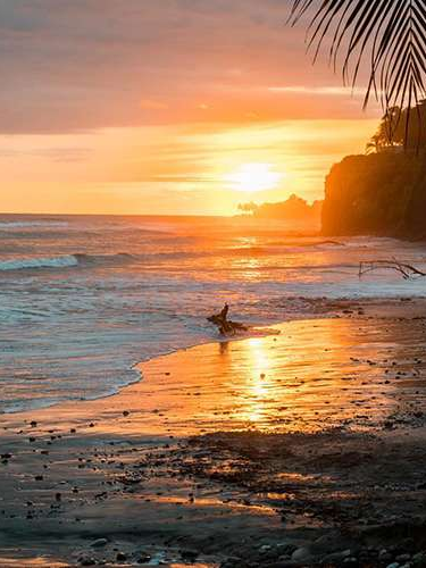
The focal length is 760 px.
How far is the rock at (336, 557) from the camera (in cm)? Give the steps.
Endpoints: (320, 562), (355, 557)
True size ~ 21.9 cm
Apparent size = sqrt((355 - 320)**2 + (562 - 557)**2) = 35 px
Depth = focal length * true size / apparent size = 760 * 21.9 / 35 = 475.5 cm
